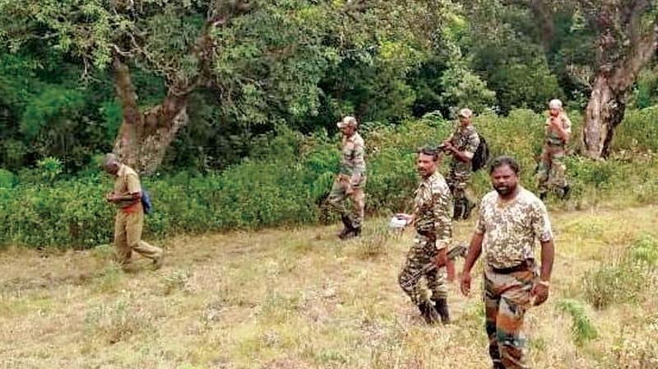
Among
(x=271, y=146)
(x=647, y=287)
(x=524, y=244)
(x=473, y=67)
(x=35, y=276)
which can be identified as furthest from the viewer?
(x=473, y=67)

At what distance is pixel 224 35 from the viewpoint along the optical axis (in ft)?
44.3

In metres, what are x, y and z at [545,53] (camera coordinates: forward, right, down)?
(29.64, 7.27, -4.40)

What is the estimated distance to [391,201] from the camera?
15.2 meters

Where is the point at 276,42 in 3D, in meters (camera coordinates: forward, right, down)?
(14.21, -0.84, -2.28)

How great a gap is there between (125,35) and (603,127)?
31.6 ft

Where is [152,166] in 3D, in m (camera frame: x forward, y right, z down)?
(15.34, -3.06, -0.31)

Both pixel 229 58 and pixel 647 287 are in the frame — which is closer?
pixel 647 287

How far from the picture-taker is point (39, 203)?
43.8 feet

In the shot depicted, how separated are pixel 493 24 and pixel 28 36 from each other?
9209 mm

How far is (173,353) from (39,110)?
11426 millimetres

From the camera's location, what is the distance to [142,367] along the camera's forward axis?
7074 millimetres

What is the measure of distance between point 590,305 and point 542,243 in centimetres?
305

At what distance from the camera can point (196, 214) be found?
45.7 feet

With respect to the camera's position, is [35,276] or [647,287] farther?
[35,276]

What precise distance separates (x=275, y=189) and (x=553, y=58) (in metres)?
17.7

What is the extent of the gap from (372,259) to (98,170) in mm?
7863

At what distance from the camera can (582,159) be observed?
1672 cm

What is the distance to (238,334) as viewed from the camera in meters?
7.94

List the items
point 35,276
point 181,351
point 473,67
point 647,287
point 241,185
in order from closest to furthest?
point 181,351 → point 647,287 → point 35,276 → point 241,185 → point 473,67

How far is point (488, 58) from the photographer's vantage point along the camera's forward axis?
27812 mm

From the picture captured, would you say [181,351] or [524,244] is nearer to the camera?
[524,244]

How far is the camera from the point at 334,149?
57.3 ft
